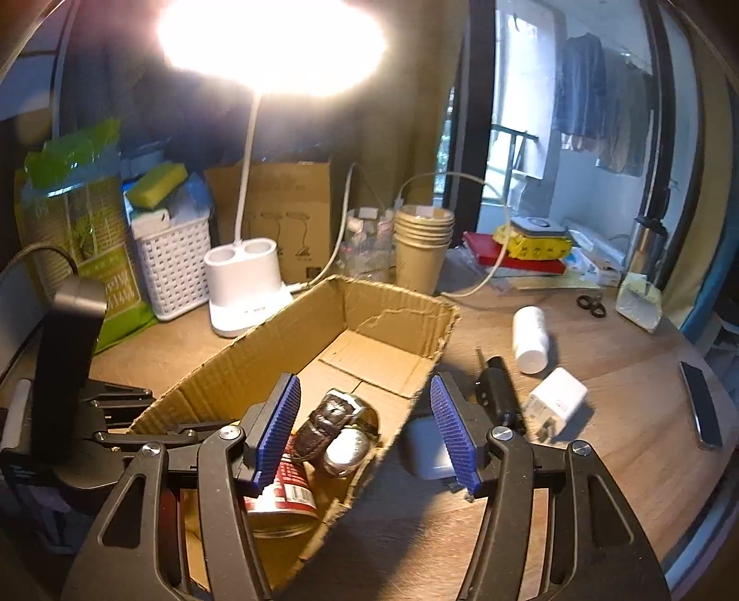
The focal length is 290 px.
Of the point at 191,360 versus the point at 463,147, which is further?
the point at 463,147

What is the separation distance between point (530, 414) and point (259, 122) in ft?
1.64

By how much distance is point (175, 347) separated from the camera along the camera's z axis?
0.27 meters

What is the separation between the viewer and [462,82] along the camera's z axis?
0.43 m

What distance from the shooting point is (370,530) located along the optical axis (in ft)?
0.47

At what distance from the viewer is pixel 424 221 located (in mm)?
312

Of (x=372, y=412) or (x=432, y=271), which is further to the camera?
(x=432, y=271)

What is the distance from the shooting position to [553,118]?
1145 millimetres

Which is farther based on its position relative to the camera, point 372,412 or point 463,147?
point 463,147

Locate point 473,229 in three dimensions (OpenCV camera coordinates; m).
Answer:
(0.249, -0.165, 0.603)

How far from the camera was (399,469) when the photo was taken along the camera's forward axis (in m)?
0.18

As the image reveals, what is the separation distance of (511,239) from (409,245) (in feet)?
0.71

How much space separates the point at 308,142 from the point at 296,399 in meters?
0.39

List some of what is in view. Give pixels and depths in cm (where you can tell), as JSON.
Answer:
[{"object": "table", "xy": [632, 432]}, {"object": "white bottle", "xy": [530, 340], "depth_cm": 25.3}, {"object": "white charger", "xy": [557, 402], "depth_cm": 19.8}, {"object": "black car key", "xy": [497, 388], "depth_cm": 20.7}]

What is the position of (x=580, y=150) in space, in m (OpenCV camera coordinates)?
(1.295, -0.907, 1.155)

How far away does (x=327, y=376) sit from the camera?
0.848 feet

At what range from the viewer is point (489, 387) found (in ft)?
0.70

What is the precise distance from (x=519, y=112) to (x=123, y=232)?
269.3 centimetres
